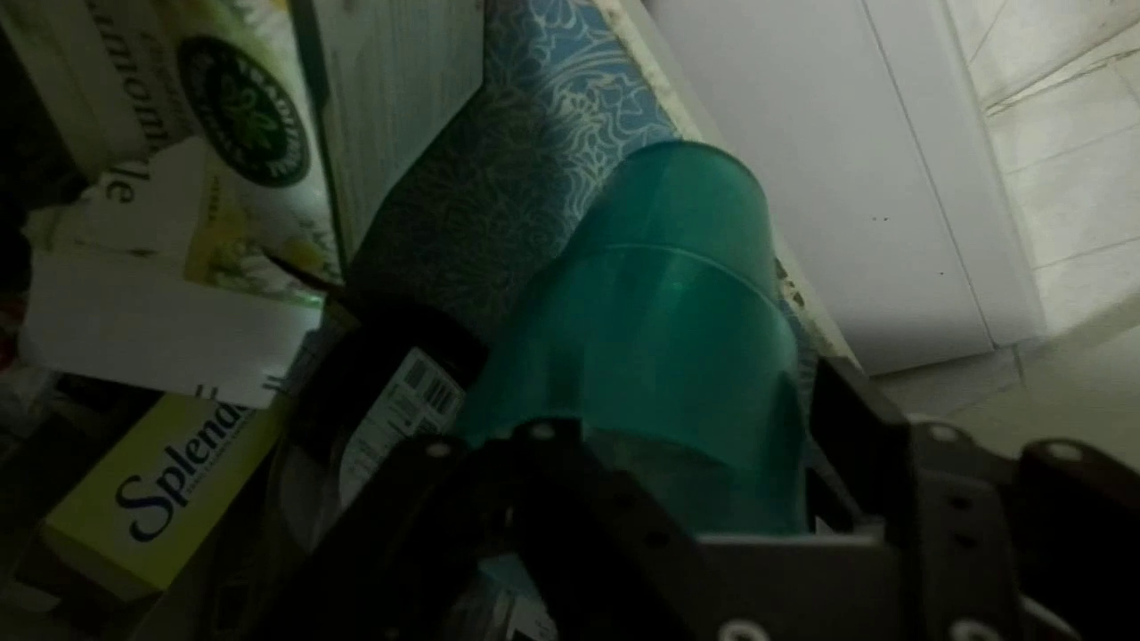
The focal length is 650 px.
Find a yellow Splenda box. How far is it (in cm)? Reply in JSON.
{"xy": [161, 490], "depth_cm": 25.3}
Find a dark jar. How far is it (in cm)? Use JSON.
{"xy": [401, 384], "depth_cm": 29.4}
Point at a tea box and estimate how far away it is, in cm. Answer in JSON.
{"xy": [258, 117], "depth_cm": 13.0}
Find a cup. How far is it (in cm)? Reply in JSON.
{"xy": [668, 355], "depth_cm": 14.4}
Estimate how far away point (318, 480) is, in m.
0.283
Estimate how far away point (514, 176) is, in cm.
25.7
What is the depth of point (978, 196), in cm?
31.7
